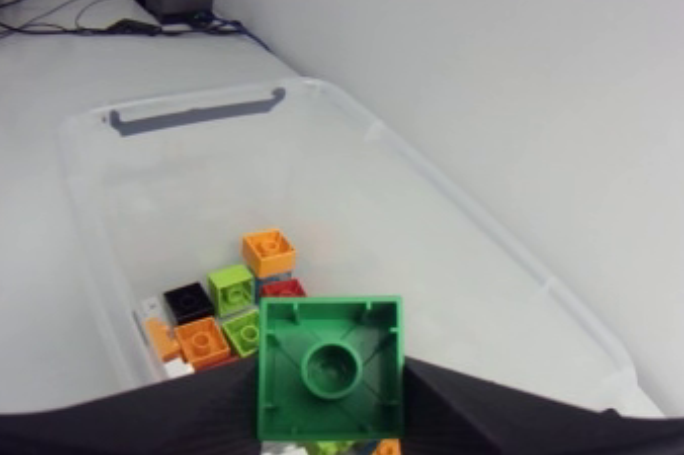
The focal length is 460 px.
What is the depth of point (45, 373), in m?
0.283
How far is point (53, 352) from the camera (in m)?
0.297
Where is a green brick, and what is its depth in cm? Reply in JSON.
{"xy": [330, 360], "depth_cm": 9.8}
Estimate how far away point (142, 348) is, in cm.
13.4
